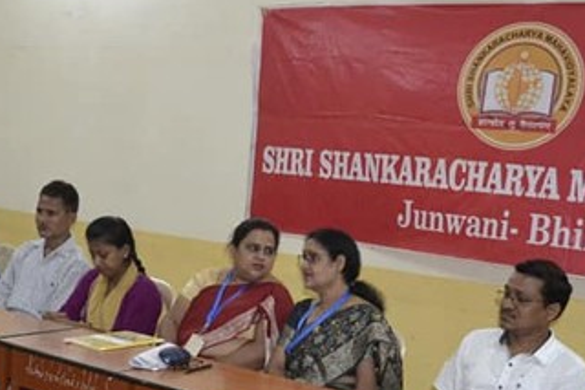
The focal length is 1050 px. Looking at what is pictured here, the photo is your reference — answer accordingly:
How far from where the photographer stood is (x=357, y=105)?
17.2ft

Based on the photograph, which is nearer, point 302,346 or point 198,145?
point 302,346

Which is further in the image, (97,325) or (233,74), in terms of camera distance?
(233,74)

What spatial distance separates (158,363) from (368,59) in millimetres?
2366

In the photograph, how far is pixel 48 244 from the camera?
4.38m

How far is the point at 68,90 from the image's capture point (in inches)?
255

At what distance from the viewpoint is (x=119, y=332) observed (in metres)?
3.80

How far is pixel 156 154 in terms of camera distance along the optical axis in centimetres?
603

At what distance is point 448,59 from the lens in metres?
4.98

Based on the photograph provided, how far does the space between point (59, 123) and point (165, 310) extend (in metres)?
2.71

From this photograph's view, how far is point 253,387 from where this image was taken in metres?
3.24

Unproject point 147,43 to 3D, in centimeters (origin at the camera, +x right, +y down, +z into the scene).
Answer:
(-84, -88, 609)

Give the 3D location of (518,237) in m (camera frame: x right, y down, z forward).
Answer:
(0.97, 0.19, 4.79)

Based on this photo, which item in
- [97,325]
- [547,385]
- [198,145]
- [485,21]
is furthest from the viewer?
[198,145]

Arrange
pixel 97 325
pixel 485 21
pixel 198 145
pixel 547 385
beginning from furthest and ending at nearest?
pixel 198 145 → pixel 485 21 → pixel 97 325 → pixel 547 385

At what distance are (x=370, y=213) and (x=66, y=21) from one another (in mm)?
2481

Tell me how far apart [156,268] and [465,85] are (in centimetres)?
208

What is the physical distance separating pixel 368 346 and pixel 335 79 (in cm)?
213

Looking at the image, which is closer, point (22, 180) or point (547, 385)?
point (547, 385)

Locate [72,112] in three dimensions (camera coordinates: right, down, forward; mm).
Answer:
(-1364, -514, 6451)

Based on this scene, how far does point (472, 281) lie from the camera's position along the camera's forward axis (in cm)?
495

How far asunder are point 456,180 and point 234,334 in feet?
5.40

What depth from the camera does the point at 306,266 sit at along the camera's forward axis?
3526mm
